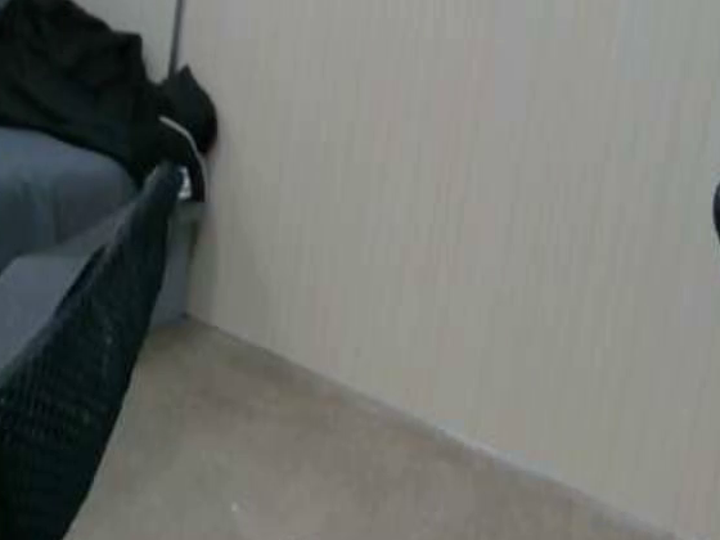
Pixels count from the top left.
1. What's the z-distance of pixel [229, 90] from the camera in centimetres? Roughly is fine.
131 cm
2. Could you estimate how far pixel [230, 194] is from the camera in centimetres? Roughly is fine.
134 cm
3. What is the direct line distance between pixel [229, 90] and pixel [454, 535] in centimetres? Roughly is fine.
79 cm
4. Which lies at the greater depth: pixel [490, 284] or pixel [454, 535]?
pixel [490, 284]
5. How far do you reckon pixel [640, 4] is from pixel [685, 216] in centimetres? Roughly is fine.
27 cm
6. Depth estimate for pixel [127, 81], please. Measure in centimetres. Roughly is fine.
128 cm
